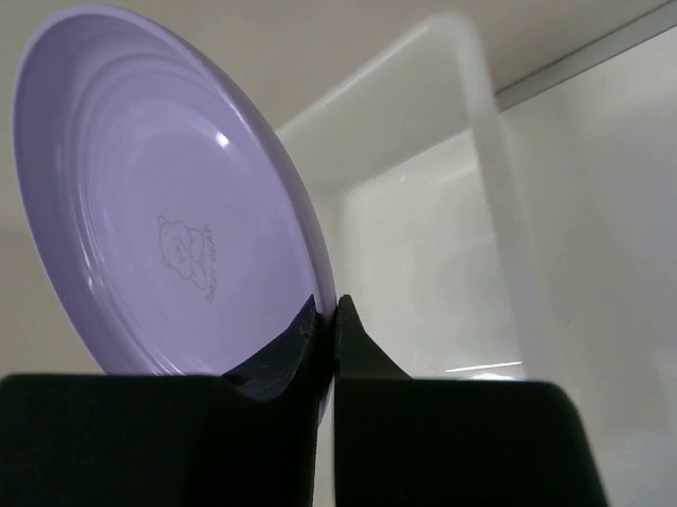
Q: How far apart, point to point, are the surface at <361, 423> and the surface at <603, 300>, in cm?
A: about 35 cm
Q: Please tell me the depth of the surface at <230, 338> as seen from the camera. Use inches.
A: about 7 in
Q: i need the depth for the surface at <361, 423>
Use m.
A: about 0.03 m
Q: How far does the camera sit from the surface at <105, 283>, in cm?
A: about 23 cm
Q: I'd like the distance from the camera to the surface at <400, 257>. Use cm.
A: about 46 cm
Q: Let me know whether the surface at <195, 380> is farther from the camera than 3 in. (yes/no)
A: no
